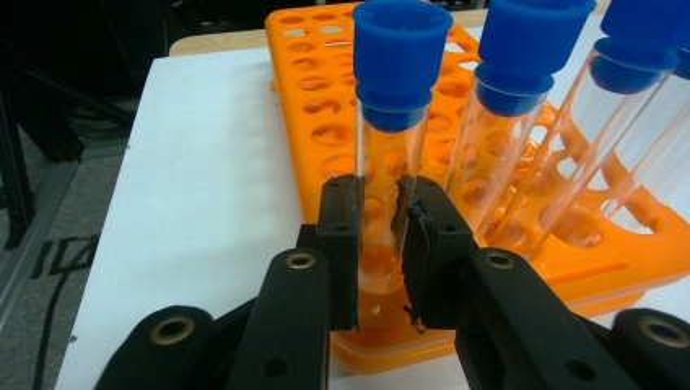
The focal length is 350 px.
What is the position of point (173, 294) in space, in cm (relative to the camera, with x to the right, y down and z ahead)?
(-7.5, 4.3, 15.4)

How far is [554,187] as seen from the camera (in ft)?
0.31

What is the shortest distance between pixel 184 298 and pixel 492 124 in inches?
5.63

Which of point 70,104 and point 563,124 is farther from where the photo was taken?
point 70,104

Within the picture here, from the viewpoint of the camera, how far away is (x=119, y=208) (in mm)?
188

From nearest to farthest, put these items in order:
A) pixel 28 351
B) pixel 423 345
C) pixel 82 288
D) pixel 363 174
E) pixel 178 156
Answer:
pixel 363 174, pixel 423 345, pixel 178 156, pixel 28 351, pixel 82 288

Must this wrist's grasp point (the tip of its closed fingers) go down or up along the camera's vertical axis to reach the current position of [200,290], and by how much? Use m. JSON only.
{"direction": "down", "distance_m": 0.034}

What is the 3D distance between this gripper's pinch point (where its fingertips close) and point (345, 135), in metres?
0.06

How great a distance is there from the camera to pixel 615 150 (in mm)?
91

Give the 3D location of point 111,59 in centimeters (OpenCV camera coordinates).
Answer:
(-74.9, -43.8, 112.2)

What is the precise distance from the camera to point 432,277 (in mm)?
74

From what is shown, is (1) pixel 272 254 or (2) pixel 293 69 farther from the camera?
(2) pixel 293 69

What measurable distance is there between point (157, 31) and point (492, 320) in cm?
140.0

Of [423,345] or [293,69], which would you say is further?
[293,69]

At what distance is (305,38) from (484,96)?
0.610ft

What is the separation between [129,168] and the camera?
0.690 ft

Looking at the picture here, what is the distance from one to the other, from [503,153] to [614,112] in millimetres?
28

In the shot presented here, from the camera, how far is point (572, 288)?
106 mm

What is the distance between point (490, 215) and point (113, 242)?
0.17 m

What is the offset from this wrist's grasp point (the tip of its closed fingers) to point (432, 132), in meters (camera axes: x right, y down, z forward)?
(0.029, -0.035, 0.042)

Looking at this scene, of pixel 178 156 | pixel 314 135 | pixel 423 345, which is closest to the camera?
pixel 423 345

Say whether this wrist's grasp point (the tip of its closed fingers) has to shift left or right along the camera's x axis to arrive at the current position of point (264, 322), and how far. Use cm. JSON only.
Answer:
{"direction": "left", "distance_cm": 2.2}

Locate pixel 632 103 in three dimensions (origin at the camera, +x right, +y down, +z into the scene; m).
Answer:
(0.058, -0.019, 0.070)

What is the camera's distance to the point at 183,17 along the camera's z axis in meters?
1.48

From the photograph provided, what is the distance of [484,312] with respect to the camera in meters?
0.06

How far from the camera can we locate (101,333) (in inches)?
5.59

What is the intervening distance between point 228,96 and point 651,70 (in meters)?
0.25
